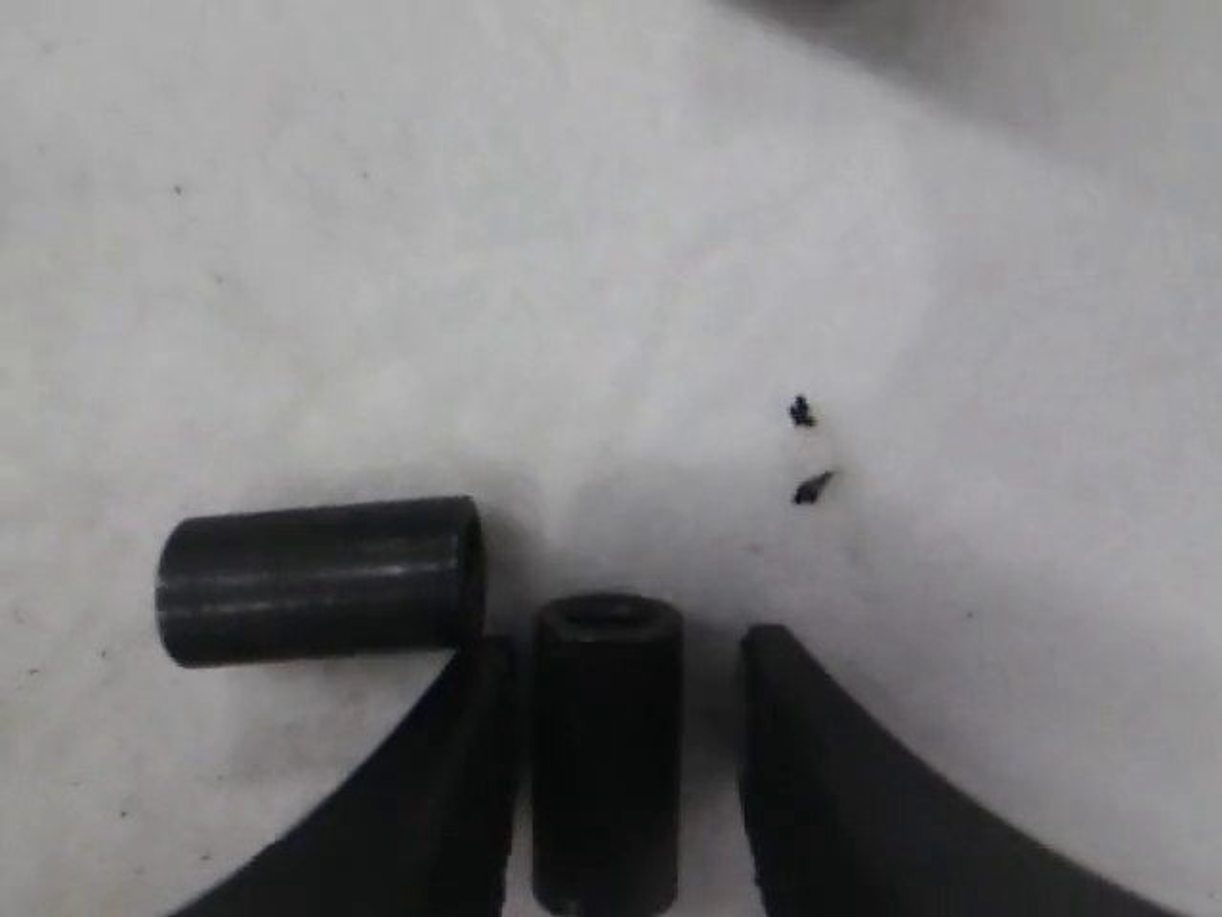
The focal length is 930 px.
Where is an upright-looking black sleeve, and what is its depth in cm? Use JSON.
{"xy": [606, 744], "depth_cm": 10.4}
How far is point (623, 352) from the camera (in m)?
0.116
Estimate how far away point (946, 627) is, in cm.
11.8
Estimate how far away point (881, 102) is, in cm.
11.5
